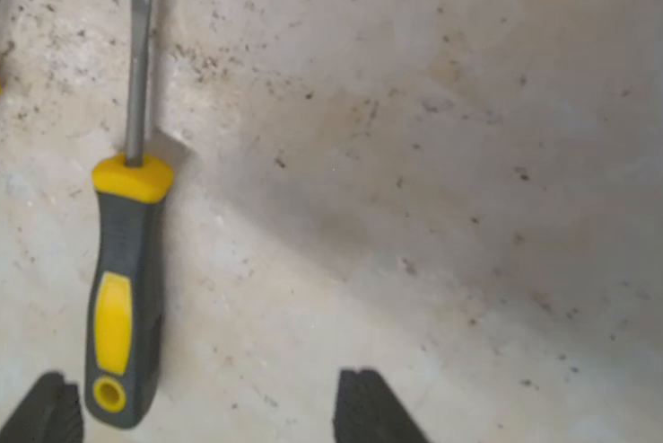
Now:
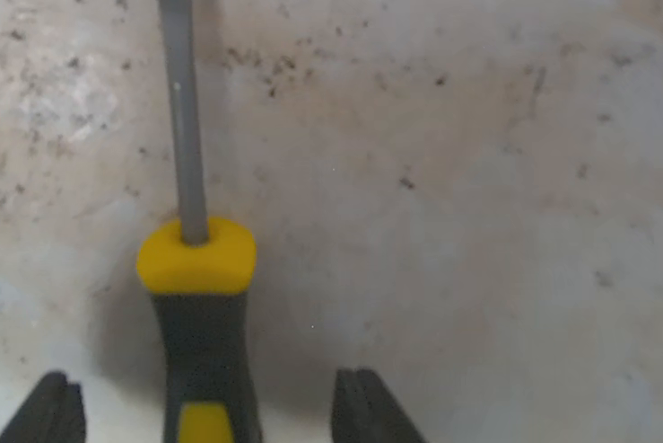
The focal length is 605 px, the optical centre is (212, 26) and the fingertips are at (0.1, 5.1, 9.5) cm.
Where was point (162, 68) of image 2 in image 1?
[130, 48]
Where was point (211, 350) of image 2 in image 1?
[129, 240]
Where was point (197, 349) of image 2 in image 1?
[121, 237]
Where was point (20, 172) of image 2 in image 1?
[38, 98]
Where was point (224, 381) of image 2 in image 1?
[135, 266]
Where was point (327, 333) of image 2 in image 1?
[217, 259]
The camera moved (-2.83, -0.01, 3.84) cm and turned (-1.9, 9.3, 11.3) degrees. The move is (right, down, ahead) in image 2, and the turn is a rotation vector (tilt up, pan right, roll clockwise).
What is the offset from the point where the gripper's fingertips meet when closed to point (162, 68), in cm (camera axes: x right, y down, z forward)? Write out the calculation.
Match in image 1: (130, 48)
Lens distortion: small
Corrected for the turn = (130, 48) rotated by (1.9, -9.3, -11.3) degrees = (32, 55)
Disparity in x = 32 - 162 = -130 px
Pixels from centre = 32 - 212 = -180 px
Depth = (focal length * move right - pixels from centre * move ahead) / disparity = (605 * (-2.83) - (-180) * 3.84) / (-130) = (-1712.15 - (-691.2)) / (-130) = -1020.95 / (-130) = 7.9 cm
Right of the camera = (x - centre x) * depth / focal length = (162 - 212) * 7.9 / 605 = -0.7 cm
Down from the camera = (y - centre y) * depth / focal length = (68 - 26) * 7.9 / 605 = 0.5 cm
From the fingertips = (right, down, depth) - fingertips = (-0.7, 0.5, 7.9) - (0.1, 5.1, 9.5) = (-0.8, -4.6, -1.6) cm
Between the fingers? no
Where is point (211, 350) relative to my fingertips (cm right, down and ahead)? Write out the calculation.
Match in image 1: (129, 240)
Lens distortion: small
Corrected for the turn = (129, 240) rotated by (1.9, -9.3, -11.3) degrees = (71, 246)
Disparity in x = 71 - 211 = -140 px
Pixels from centre = 71 - 212 = -141 px
Depth = (focal length * move right - pixels from centre * move ahead) / disparity = (605 * (-2.83) - (-141) * 3.84) / (-140) = (-1712.15 - (-541.44)) / (-140) = -1170.71 / (-140) = 8.4 cm
Right of the camera: about 0.0 cm
Down from the camera: about 4.2 cm
From the fingertips = (right, down, depth) - fingertips = (0.0, 4.2, 8.4) - (0.1, 5.1, 9.5) = (-0.1, -0.9, -1.1) cm
Between the fingers? maybe
